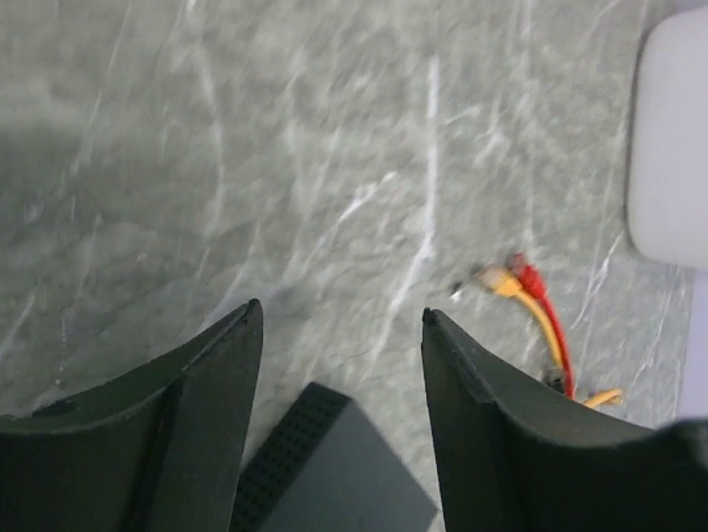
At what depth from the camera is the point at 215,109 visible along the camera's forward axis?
17.6 cm

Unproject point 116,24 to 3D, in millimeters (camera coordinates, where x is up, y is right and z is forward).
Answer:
(71, -70, 150)

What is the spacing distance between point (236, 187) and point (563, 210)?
10.95 inches

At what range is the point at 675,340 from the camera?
664mm

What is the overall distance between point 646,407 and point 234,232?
594mm

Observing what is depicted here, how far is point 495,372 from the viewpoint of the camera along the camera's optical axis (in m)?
0.10

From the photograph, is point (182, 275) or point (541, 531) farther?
point (182, 275)

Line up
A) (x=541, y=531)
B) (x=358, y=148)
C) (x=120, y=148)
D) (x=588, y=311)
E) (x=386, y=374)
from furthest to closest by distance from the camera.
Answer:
(x=588, y=311), (x=386, y=374), (x=358, y=148), (x=120, y=148), (x=541, y=531)

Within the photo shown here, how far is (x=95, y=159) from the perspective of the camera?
0.495 feet

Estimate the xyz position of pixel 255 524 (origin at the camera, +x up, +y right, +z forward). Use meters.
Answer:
(-0.089, -0.034, 0.178)

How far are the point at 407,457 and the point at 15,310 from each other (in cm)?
20.2

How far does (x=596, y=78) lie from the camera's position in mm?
400

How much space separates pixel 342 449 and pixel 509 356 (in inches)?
7.06

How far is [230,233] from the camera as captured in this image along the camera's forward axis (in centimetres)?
18.6

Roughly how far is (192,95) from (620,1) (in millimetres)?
406

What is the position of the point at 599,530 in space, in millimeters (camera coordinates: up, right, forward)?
(-25, 24, 49)

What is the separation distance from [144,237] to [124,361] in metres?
0.04

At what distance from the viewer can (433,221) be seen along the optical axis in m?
0.27

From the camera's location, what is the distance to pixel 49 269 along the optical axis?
14.6 centimetres

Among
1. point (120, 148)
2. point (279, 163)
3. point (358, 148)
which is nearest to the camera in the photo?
point (120, 148)

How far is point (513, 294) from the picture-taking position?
0.33m

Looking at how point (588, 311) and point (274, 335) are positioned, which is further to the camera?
point (588, 311)

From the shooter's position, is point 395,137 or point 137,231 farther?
point 395,137
